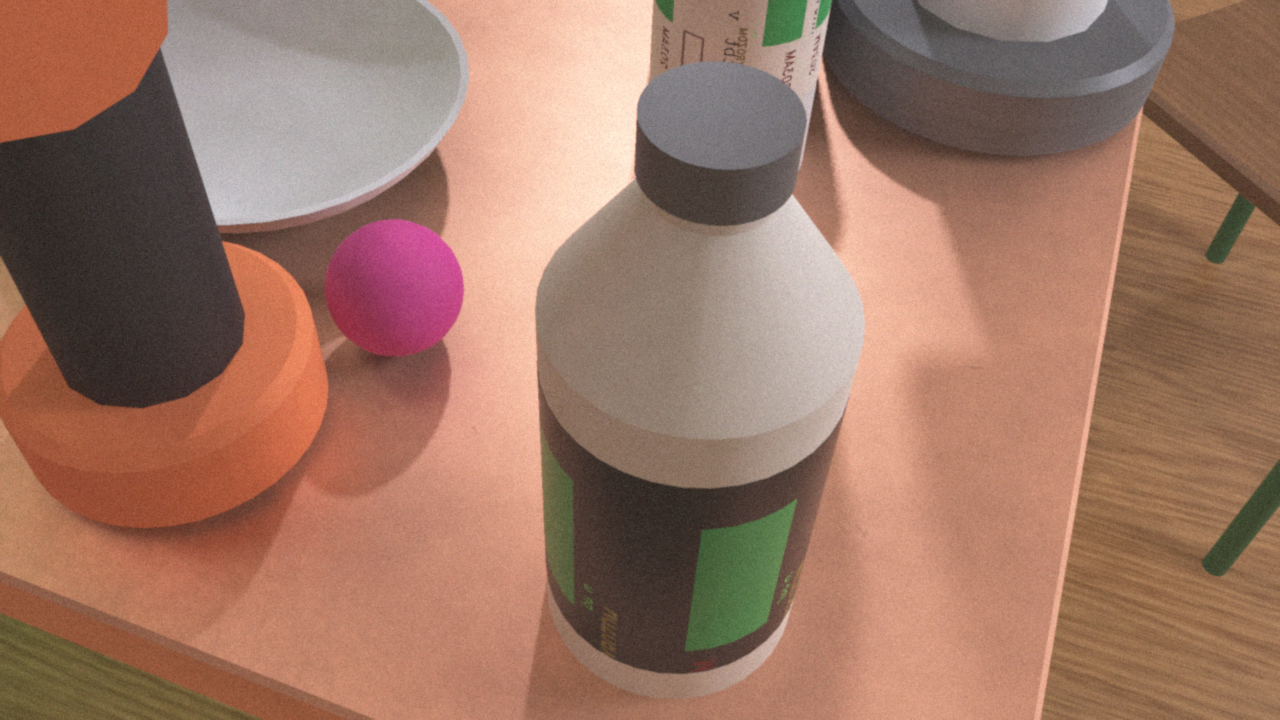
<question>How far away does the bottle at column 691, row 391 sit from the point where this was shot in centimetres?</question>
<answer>23</answer>
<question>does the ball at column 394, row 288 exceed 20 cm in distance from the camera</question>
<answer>Yes</answer>
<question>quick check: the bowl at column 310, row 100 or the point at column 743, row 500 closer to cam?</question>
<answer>point at column 743, row 500</answer>
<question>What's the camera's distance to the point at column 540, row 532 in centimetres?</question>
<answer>35</answer>
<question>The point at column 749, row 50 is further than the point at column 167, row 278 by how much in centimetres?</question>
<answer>9</answer>
